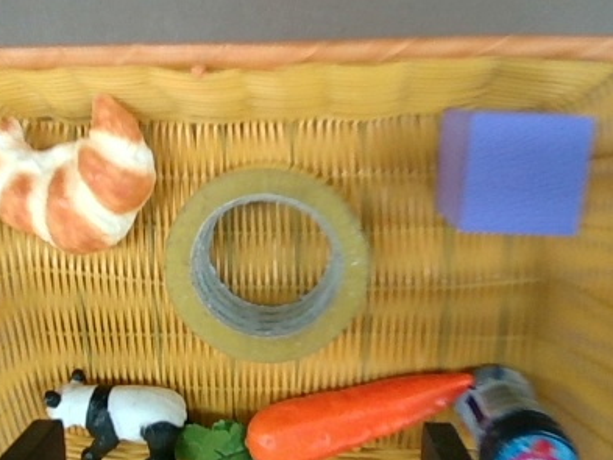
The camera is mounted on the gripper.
Q1. how about the spot at pixel (376, 421), is it farther than 200 millimeters from the camera
Answer yes or no.
A1. Yes.

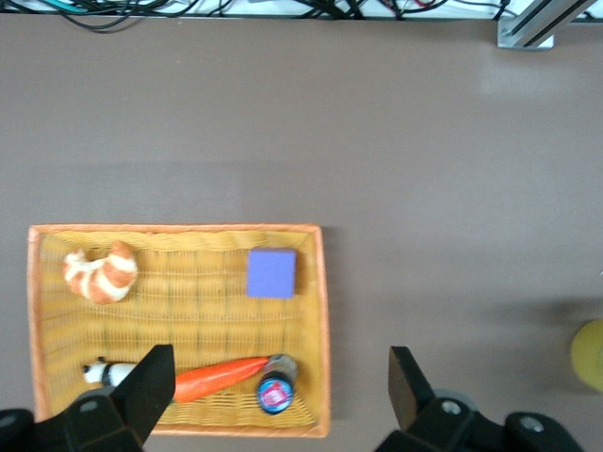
Q2. how about the spot at pixel (20, 111), is it farther than 750 millimeters from the camera
Answer yes or no.
A2. No.

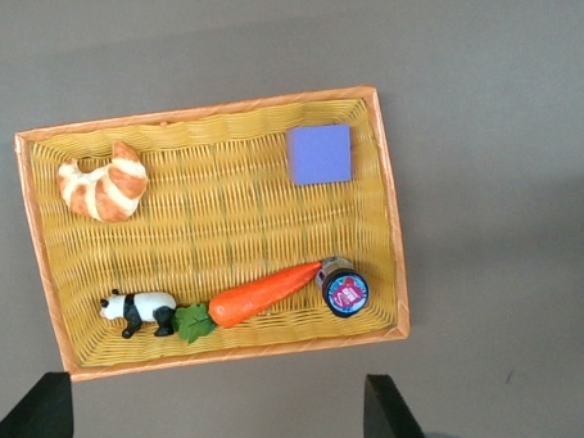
Q3. how about the spot at pixel (32, 34), is it farther than 1000 millimeters from the camera
Answer yes or no.
A3. No.

